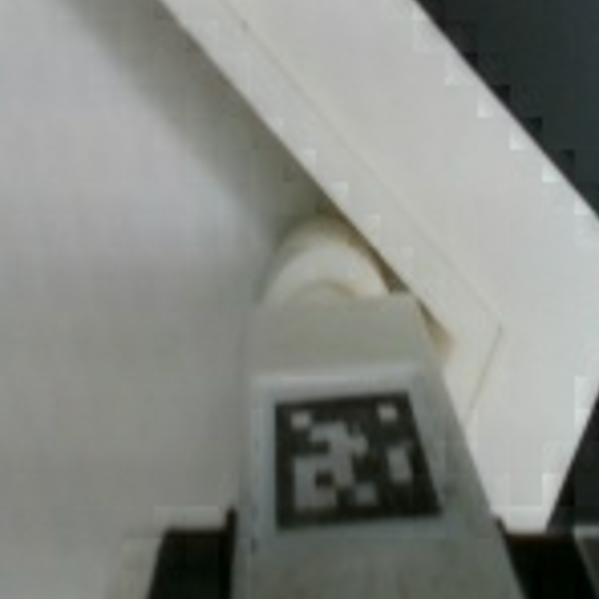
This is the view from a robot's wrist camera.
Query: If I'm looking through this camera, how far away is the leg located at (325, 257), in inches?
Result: 5.1 in.
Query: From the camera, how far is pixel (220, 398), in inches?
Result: 6.2 in.
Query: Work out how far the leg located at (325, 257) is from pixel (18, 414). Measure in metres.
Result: 0.083 m.
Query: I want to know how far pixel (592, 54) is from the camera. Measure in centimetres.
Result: 14.7 cm.
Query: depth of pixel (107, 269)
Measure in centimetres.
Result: 15.6 cm.
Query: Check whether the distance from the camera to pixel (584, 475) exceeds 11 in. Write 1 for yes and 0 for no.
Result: 0
